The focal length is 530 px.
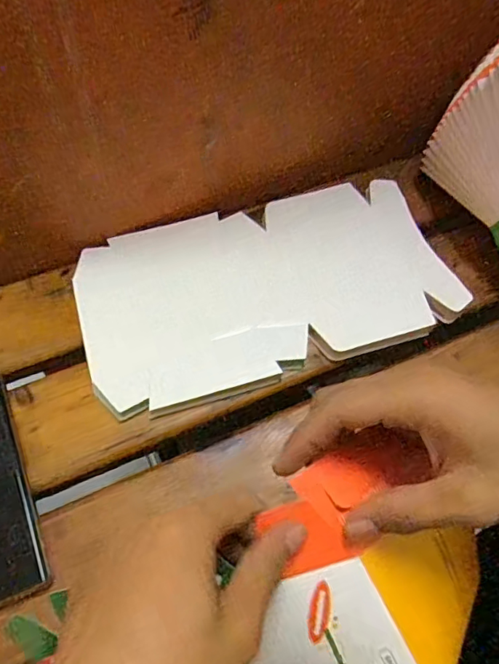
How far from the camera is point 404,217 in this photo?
20.03 inches

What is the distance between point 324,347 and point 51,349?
23.1 centimetres

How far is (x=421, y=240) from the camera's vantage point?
497 millimetres

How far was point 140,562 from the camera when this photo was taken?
19.6cm

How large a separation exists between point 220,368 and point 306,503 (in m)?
0.201

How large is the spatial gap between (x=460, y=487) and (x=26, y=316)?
384 mm

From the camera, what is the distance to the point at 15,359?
1.441 feet

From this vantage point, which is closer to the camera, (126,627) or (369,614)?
(126,627)

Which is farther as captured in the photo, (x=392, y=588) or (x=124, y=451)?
(x=124, y=451)

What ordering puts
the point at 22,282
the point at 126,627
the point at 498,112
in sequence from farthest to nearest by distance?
the point at 22,282 > the point at 498,112 > the point at 126,627

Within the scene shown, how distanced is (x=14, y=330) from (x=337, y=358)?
278 mm

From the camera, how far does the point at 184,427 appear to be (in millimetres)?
413

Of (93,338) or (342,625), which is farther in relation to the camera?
(93,338)

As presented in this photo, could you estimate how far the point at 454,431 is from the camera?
0.216m

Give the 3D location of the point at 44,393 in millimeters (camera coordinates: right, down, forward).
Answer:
(-165, 50, 423)

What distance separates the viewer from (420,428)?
223mm

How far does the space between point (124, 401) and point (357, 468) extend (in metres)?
0.216

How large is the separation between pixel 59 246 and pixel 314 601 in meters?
0.386

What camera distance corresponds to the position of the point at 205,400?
416mm

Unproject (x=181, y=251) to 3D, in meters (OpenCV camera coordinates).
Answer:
(-0.064, -0.076, 0.497)

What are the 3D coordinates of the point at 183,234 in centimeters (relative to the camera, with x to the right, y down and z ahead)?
(-6.3, -9.3, 50.1)

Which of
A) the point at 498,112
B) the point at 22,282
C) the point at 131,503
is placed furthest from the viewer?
the point at 22,282

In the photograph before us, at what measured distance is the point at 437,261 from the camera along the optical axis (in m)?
0.482
